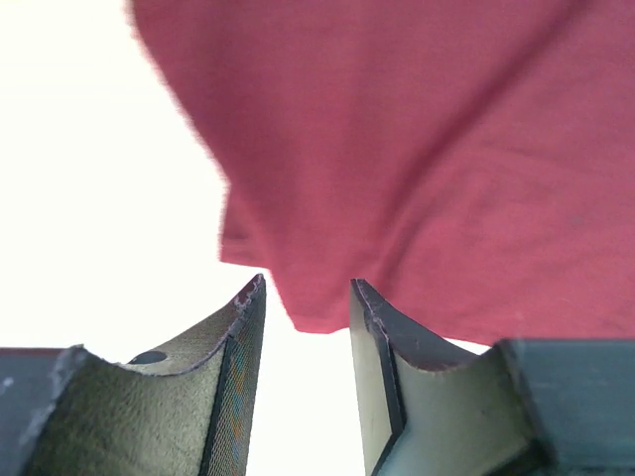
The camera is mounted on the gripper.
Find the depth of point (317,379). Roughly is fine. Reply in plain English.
Roughly 0.26 meters.

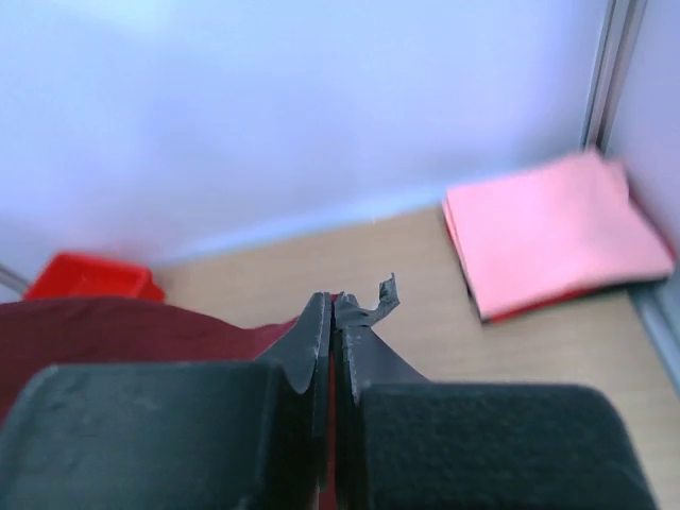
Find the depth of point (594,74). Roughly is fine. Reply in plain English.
Roughly 0.58 meters.

